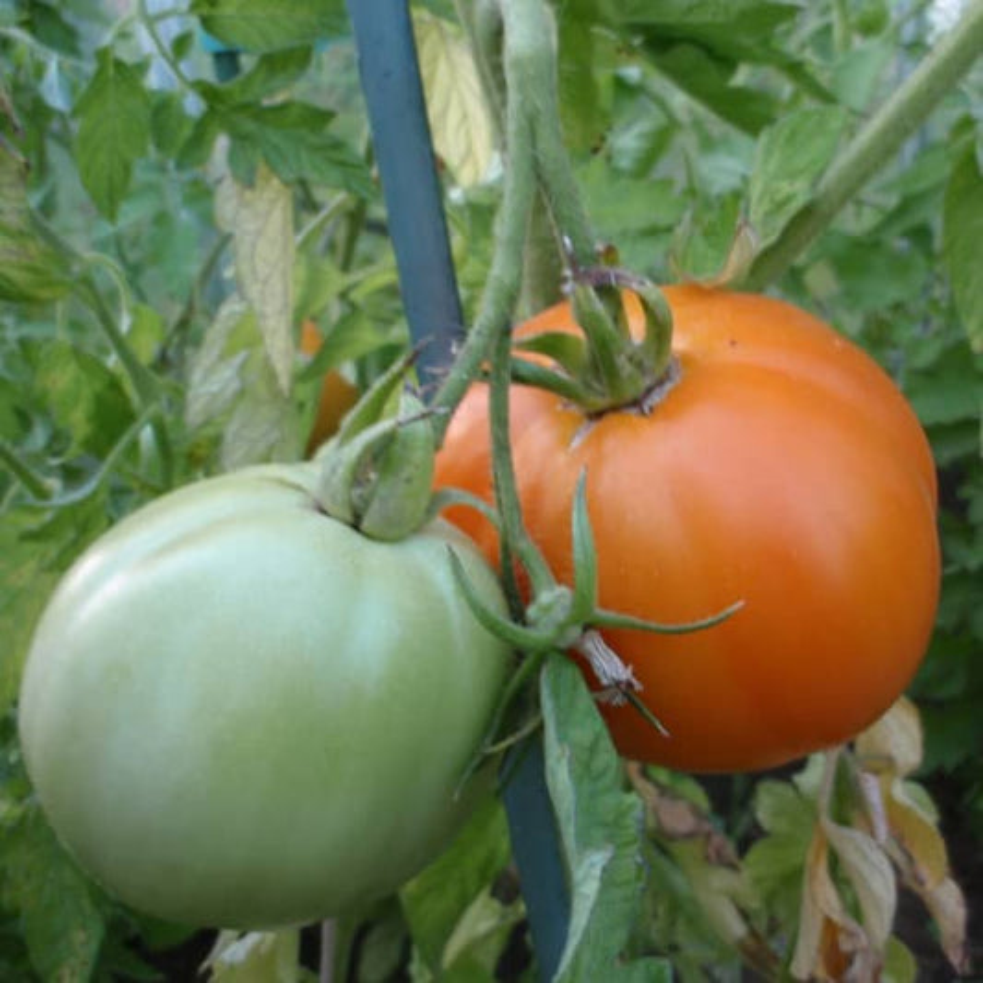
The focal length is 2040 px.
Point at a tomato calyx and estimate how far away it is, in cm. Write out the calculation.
Pixel: (572, 631)
Edges: (491, 631), (742, 602)
Span in pixels = sqrt((742 - 491)**2 + (631 - 602)**2) = 253 px
Actual span ~ 3.8 cm
Depth = focal length * actual span / span in pixels = 2040 * 3.8 / 253 = 30.6 cm
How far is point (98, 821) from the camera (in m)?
0.306
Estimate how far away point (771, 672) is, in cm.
33.7
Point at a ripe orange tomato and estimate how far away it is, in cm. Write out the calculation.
Pixel: (736, 526)
Edges: (567, 305), (869, 722)
Span in pixels = sqrt((869 - 567)**2 + (722 - 305)**2) = 515 px
Actual span ~ 8.5 cm
Depth = focal length * actual span / span in pixels = 2040 * 8.5 / 515 = 33.7 cm
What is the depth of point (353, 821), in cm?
30.6
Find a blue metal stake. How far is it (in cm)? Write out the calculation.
Pixel: (436, 355)
Edges: (377, 0), (554, 967)
Span in pixels = sqrt((554 - 377)**2 + (967 - 0)**2) = 983 px
Actual span ~ 17.9 cm
Depth = focal length * actual span / span in pixels = 2040 * 17.9 / 983 = 37.1 cm
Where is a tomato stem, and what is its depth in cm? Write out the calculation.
Pixel: (502, 259)
Edges: (439, 439), (513, 59)
Span in pixels = sqrt((513 - 439)**2 + (439 - 59)**2) = 387 px
Actual span ~ 6.2 cm
Depth = focal length * actual span / span in pixels = 2040 * 6.2 / 387 = 32.7 cm
